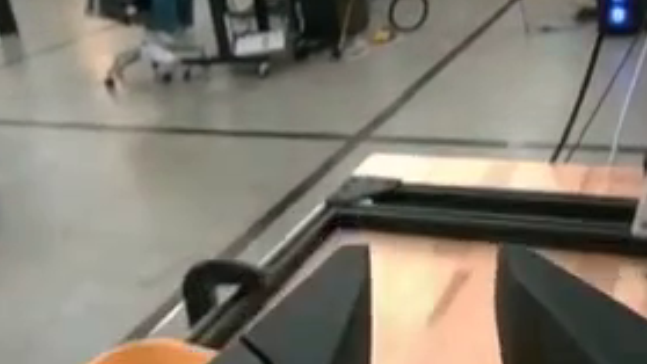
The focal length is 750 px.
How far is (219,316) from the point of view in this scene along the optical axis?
0.618 m

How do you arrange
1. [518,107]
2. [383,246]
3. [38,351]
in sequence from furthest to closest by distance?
[518,107] → [38,351] → [383,246]

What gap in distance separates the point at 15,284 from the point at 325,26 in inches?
102.88

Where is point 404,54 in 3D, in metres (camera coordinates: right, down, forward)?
(0.477, -0.745, 4.332)

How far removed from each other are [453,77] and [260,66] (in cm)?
127.5

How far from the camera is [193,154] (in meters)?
3.412

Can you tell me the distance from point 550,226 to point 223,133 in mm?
3037

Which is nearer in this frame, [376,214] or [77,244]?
[376,214]

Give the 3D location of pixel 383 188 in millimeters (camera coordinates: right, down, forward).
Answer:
(64, 6, 781)

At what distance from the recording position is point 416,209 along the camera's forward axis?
0.733 metres

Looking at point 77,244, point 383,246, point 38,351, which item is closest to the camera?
point 383,246

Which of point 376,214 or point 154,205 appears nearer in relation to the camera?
point 376,214

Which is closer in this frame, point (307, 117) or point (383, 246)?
point (383, 246)

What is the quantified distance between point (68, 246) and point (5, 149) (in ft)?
4.383

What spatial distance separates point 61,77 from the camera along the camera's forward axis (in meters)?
5.046

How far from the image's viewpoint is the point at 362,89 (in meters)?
3.874

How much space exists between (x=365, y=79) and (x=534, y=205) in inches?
133.05

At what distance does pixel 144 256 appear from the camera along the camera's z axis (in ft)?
8.658

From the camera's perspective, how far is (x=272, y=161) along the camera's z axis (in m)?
3.219

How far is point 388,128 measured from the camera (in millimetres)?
3339

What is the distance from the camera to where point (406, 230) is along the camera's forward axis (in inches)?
28.24

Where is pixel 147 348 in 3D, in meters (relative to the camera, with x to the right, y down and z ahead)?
(-0.108, 0.103, 0.477)

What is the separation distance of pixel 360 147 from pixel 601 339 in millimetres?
3134
